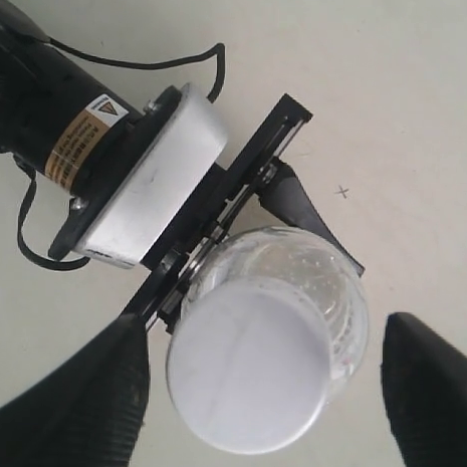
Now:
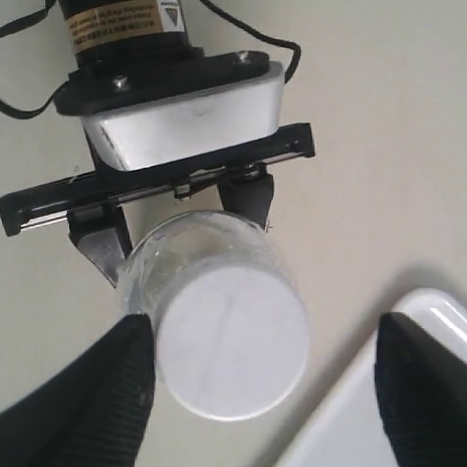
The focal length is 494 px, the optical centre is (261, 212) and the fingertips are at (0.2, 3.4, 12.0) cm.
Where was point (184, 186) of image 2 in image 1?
[215, 230]
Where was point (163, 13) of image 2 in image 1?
[98, 114]
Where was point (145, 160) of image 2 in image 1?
[142, 246]
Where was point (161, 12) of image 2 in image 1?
[96, 115]
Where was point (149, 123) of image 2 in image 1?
[117, 218]
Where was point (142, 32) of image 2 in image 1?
[94, 142]
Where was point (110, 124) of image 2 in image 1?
[92, 241]
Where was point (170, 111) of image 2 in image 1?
[126, 197]
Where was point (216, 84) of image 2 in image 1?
[146, 147]
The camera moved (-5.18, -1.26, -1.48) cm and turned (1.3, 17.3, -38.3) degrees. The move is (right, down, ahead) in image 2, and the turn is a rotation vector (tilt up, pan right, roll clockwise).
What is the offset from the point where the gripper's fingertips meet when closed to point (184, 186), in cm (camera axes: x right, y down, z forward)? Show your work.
Match in image 1: (215, 230)
Lens distortion: small
Corrected for the turn = (215, 230) rotated by (-1.3, -17.3, 38.3) degrees = (62, 156)
Parallax in x = 62 - 184 = -122 px
Pixels from centre = 62 - 261 = -199 px
Depth = (focal length * move right - pixels from centre * move ahead) / parallax = (494 * (-5.18) - (-199) * (-1.48)) / (-122) = (-2558.92 - 294.52) / (-122) = -2853.44 / (-122) = 23.4 cm
Right of the camera = (x - centre x) * depth / focal length = (184 - 261) * 23.4 / 494 = -3.6 cm
Down from the camera = (y - centre y) * depth / focal length = (186 - 212) * 23.4 / 494 = -1.2 cm
From the fingertips = (right, down, depth) - fingertips = (-3.6, -1.2, 23.4) - (0.2, 3.4, 12.0) = (-3.8, -4.6, 11.4) cm
If I closed now, would that point be between the fingertips? no
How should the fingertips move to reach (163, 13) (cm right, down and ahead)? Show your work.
Match in image 1: (98, 114)
Lens distortion: small
Corrected for the turn = (98, 114) rotated by (-1.3, -17.3, 38.3) degrees = (35, -29)
Parallax in x = 35 - 163 = -128 px
Pixels from centre = 35 - 261 = -226 px
Depth = (focal length * move right - pixels from centre * move ahead) / parallax = (494 * (-5.18) - (-226) * (-1.48)) / (-128) = (-2558.92 - 334.48) / (-128) = -2893.4 / (-128) = 22.6 cm
Right of the camera = (x - centre x) * depth / focal length = (163 - 261) * 22.6 / 494 = -4.5 cm
Down from the camera = (y - centre y) * depth / focal length = (13 - 212) * 22.6 / 494 = -9.1 cm
From the fingertips = (right, down, depth) - fingertips = (-4.5, -9.1, 22.6) - (0.2, 3.4, 12.0) = (-4.7, -12.5, 10.6) cm
If I closed now, would that point be between the fingertips? no
